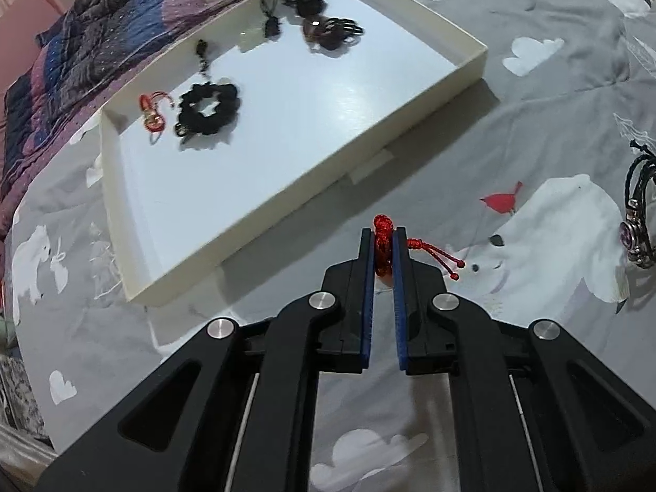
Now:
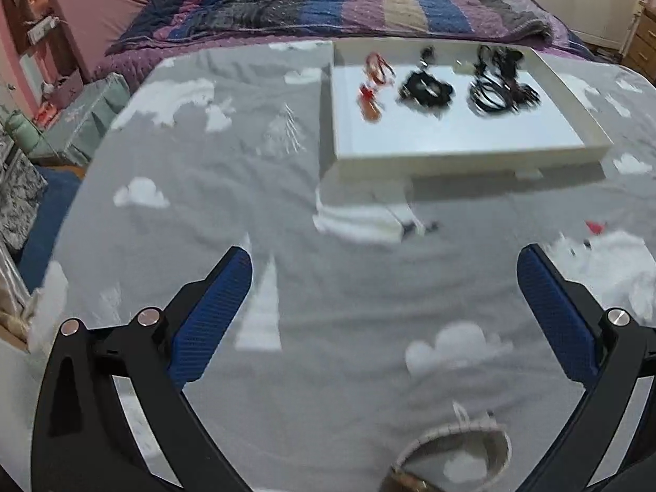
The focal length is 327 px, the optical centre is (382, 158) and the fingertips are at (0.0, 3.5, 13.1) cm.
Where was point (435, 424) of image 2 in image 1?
out of view
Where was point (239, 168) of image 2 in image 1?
[92, 327]
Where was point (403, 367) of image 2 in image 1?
[315, 490]
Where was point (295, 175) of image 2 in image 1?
[128, 313]
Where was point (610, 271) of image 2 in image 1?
[546, 262]
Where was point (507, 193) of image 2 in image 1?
[346, 222]
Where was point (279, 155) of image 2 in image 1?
[109, 294]
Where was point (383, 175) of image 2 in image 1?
[191, 281]
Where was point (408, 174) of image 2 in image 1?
[217, 262]
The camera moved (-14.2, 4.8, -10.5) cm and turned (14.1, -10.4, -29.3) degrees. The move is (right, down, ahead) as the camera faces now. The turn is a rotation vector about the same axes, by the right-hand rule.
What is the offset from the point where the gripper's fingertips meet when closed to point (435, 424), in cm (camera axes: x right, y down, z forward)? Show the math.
Same point in image 1: out of view, so can't triangulate
Depth ≈ 16.1 cm
Right of the camera ≈ 3.6 cm
Down from the camera ≈ 17.7 cm
From the fingertips = (right, down, depth) − fingertips = (3.6, 17.7, 16.1) − (0.0, 3.5, 13.1) = (3.6, 14.2, 3.0) cm
Between the fingers? no
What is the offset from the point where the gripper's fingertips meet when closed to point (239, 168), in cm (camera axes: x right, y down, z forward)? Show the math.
Same point in image 1: (92, 327)
Lens distortion: too large to triangulate
Depth ≈ 30.6 cm
Right of the camera ≈ -14.4 cm
Down from the camera ≈ 1.0 cm
From the fingertips = (right, down, depth) − fingertips = (-14.4, 1.0, 30.6) − (0.0, 3.5, 13.1) = (-14.4, -2.5, 17.5) cm
Between the fingers? no
